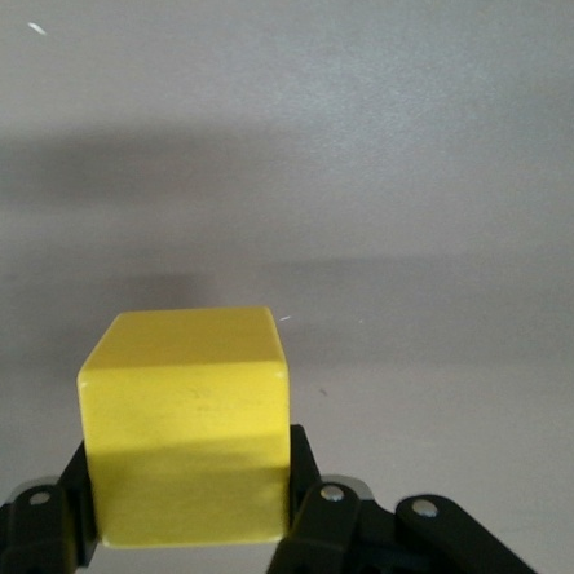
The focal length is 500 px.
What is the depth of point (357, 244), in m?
0.224
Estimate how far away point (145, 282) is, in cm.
23.0
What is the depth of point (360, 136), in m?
0.212
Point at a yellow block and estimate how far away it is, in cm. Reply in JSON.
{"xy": [182, 389], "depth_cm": 11.5}
